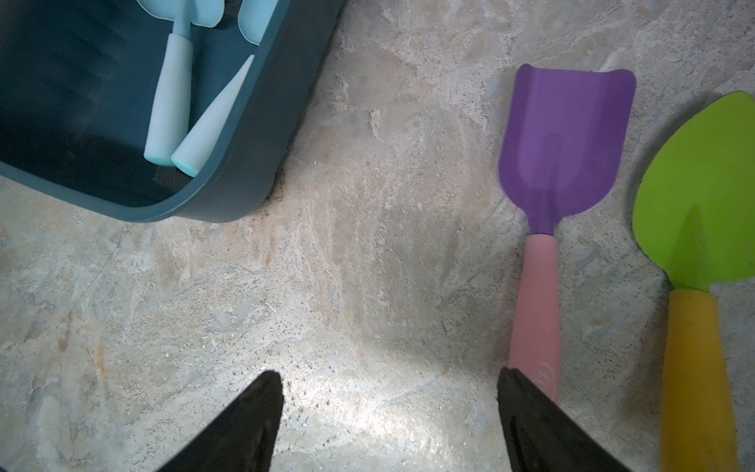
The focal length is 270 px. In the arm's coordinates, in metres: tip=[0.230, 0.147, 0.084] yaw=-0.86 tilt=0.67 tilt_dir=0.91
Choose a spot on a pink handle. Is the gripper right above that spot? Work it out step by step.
Pink handle: pixel (536, 336)
Going straight down, the gripper lands at: (402, 342)
Gap right in the picture ≈ 0.072 m
Gap up in the picture ≈ 0.010 m
Picture right, in the arm's axes = (cos(yaw), sin(yaw)) = (cos(-0.86), sin(-0.86)) = (0.652, -0.758)
Picture up, in the arm's axes = (-sin(yaw), cos(yaw)) = (0.758, 0.652)
Move = gap right × picture right + gap up × picture up = 0.072 × (0.652, -0.758) + 0.010 × (0.758, 0.652) = (0.055, -0.048) m
New position = tip + move = (0.230, 0.147) + (0.055, -0.048) = (0.285, 0.099) m
Length of the move = √(0.055² + (-0.048)²) = 0.073 m
Lined up (within 0.02 m)? 0.073 ≥ 0.02, so no
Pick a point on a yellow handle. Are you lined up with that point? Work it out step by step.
Yellow handle: pixel (696, 382)
Going straight down, the gripper lands at: (402, 342)
Gap right in the picture ≈ 0.142 m
Gap up in the picture ≈ -0.009 m
Picture right, in the arm's axes = (cos(yaw), sin(yaw)) = (cos(-0.86), sin(-0.86)) = (0.652, -0.758)
Picture up, in the arm's axes = (-sin(yaw), cos(yaw)) = (0.758, 0.652)
Move = gap right × picture right + gap up × picture up = 0.142 × (0.652, -0.758) + (-0.009) × (0.758, 0.652) = (0.086, -0.114) m
New position = tip + move = (0.230, 0.147) + (0.086, -0.114) = (0.316, 0.033) m
Length of the move = √(0.086² + (-0.114)²) = 0.143 m
Lined up (within 0.02 m)? 0.143 ≥ 0.02, so no
